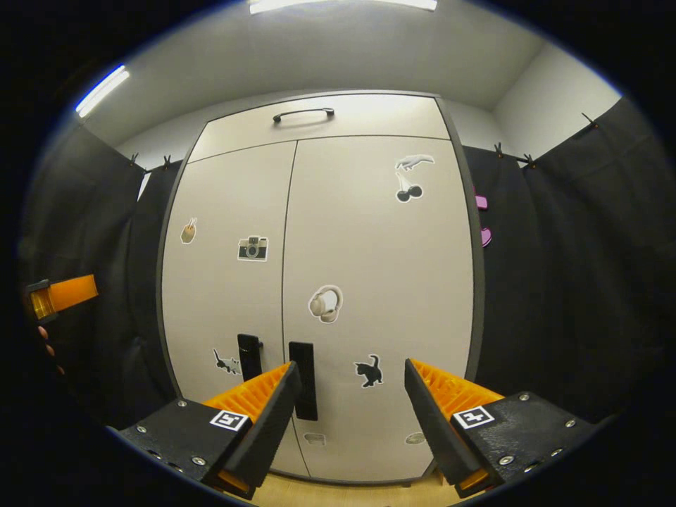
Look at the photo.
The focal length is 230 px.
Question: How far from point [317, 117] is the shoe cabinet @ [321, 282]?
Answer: Looks like 13.3 in.

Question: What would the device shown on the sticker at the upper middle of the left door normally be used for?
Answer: Taking photos

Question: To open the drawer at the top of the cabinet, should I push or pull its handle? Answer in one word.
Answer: Pull

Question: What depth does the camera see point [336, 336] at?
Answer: That's 11.1 in.

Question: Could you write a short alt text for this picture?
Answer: A robotic gripper with orange fingers faces a pale cabinet decorated with stickers, with black curtains on both sides.

